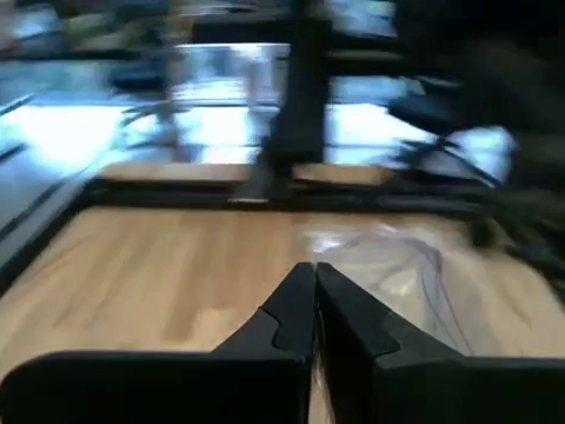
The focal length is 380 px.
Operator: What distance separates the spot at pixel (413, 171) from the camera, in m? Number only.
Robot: 0.744
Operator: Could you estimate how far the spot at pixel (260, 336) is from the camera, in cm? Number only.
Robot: 6.3
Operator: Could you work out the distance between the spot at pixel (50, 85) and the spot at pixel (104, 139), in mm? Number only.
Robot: 946
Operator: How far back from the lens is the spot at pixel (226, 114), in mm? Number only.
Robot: 3148
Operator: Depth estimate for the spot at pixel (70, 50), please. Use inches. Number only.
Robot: 70.9
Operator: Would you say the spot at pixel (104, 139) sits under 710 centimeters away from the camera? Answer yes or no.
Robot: Yes
